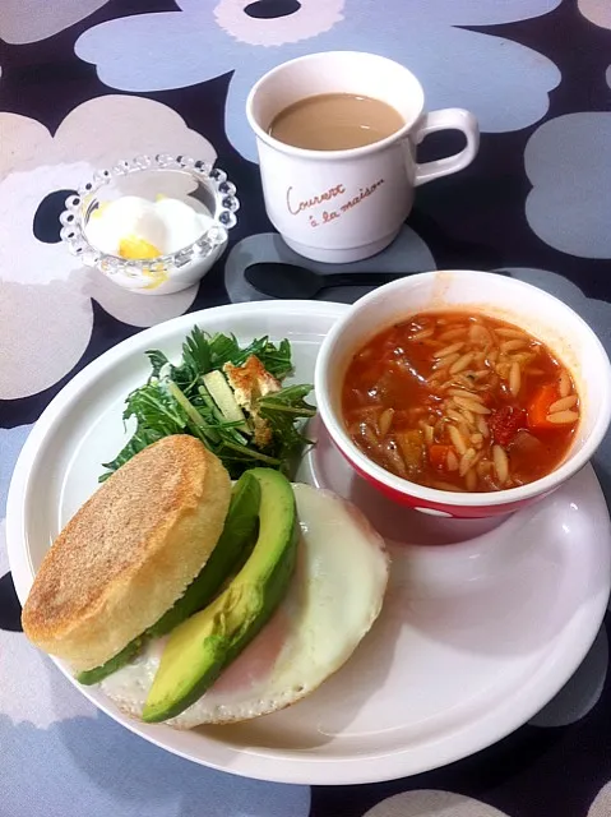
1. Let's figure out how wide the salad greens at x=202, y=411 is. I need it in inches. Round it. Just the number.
3
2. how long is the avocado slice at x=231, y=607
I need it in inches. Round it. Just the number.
4
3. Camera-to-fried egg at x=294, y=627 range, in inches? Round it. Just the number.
17
